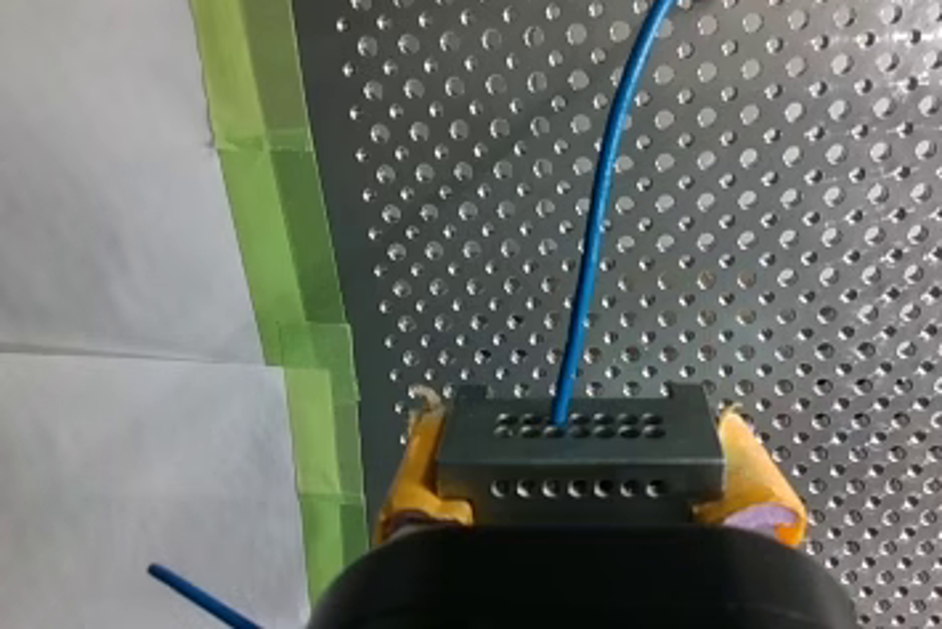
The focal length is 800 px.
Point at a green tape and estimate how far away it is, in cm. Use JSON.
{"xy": [245, 19], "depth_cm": 38.3}
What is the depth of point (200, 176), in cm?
41.3
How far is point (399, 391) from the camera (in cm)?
44.6
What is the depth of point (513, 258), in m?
0.412
